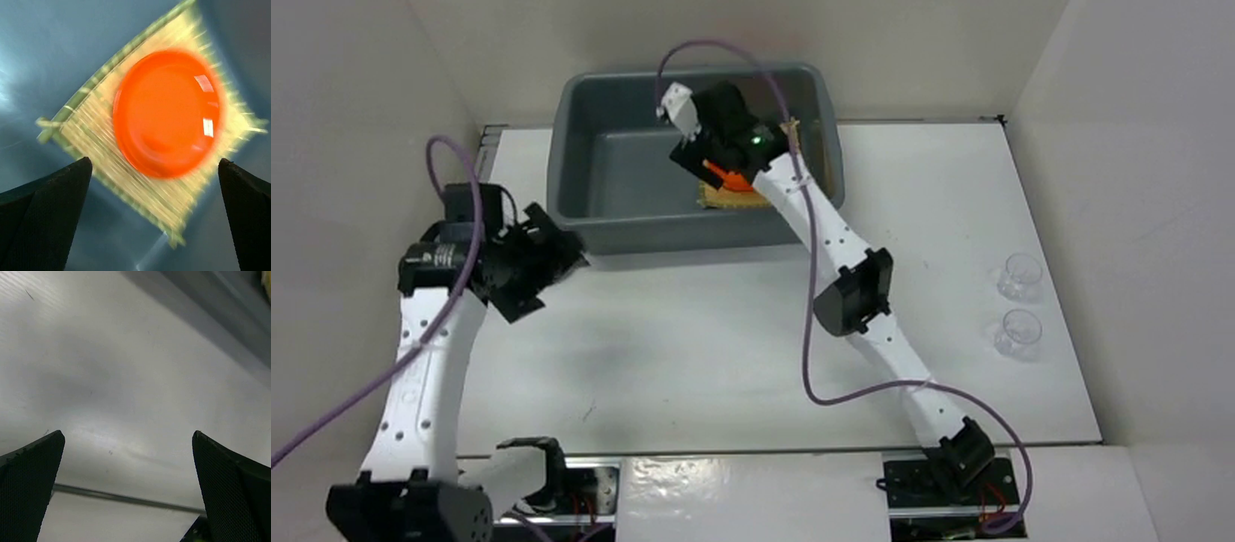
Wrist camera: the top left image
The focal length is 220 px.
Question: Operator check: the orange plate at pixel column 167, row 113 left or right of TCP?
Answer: That's right.

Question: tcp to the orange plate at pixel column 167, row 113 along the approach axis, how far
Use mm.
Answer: Something like 112 millimeters.

